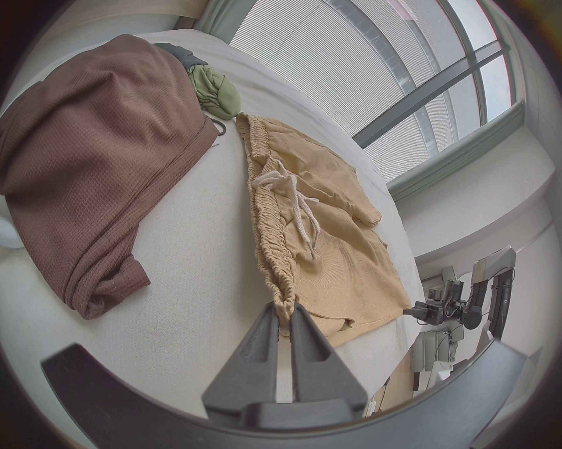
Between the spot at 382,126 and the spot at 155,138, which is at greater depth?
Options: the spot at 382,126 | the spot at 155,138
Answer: the spot at 382,126
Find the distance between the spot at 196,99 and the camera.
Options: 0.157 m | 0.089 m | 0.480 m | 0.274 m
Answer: 0.157 m
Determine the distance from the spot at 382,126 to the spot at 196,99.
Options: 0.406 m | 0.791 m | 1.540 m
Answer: 1.540 m
